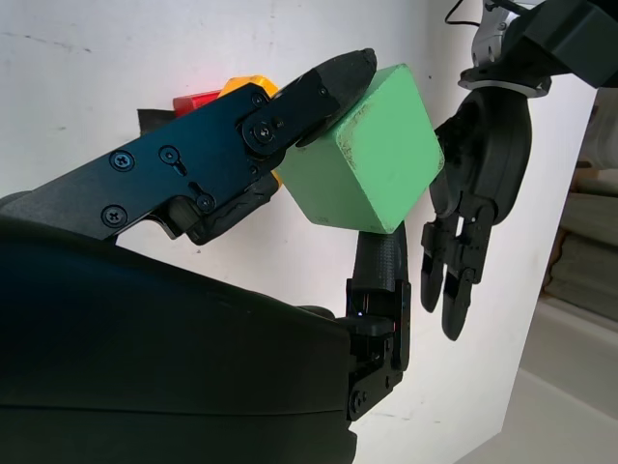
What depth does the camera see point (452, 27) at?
approx. 39.2 cm
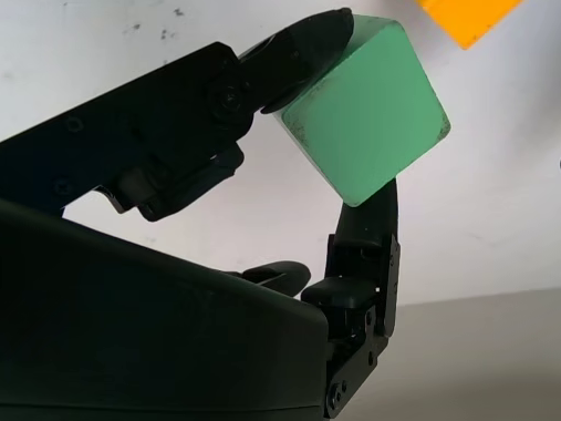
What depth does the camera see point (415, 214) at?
approx. 55.1 cm
